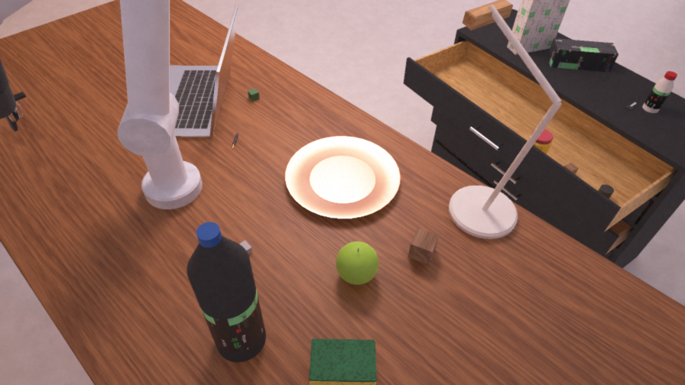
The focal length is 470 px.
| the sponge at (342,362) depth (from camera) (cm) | 78 |
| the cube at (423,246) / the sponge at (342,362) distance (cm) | 28 |
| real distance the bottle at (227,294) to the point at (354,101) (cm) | 206 |
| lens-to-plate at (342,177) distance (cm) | 111 |
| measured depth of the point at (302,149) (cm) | 115 |
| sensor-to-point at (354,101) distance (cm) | 259 |
